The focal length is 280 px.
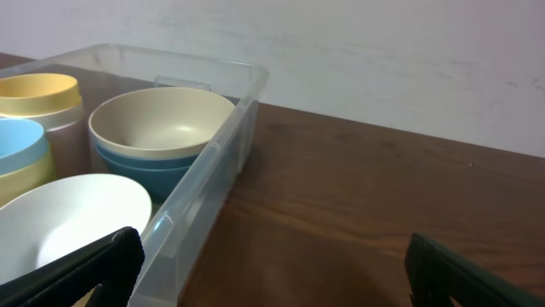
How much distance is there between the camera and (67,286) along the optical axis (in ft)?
0.213

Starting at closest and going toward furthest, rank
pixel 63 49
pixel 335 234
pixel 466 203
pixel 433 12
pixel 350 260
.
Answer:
pixel 350 260 < pixel 335 234 < pixel 466 203 < pixel 433 12 < pixel 63 49

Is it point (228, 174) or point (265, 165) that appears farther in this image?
point (265, 165)

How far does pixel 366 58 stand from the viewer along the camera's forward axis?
0.533 m

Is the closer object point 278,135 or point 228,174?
point 228,174

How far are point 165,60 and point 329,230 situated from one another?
33.0 centimetres

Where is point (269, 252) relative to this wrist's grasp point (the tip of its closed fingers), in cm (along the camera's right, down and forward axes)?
(0.0, 7.4, 20.3)

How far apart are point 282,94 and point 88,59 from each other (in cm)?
36.7

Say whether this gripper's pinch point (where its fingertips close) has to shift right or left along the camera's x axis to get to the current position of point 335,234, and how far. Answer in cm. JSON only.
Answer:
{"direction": "right", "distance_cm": 7.8}

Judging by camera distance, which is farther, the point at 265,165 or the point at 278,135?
the point at 278,135

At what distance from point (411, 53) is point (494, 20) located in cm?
12.6

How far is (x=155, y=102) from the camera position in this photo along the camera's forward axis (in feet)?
1.284

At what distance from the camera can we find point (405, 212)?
0.370 metres

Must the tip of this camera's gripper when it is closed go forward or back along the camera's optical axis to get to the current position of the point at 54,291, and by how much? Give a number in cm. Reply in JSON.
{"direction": "back", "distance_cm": 3.3}

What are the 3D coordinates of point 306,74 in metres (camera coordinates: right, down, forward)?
(0.076, -0.163, 0.581)

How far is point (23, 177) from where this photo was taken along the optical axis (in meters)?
0.237

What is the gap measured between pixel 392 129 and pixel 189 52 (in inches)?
18.82

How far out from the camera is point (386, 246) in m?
0.318

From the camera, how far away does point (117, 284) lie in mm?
85

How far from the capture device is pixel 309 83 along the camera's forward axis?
1.931 ft

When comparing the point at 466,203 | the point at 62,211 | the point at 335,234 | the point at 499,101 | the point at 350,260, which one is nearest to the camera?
the point at 62,211

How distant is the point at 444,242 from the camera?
0.330m

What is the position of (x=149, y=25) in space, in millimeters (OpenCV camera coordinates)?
(-272, -286, 618)

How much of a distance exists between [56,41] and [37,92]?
21.87 inches

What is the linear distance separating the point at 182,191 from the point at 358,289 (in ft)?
0.675

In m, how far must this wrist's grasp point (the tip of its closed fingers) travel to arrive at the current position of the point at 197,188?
0.096

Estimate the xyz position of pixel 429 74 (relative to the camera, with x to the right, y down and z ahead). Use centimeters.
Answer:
(30.1, -14.7, 51.8)
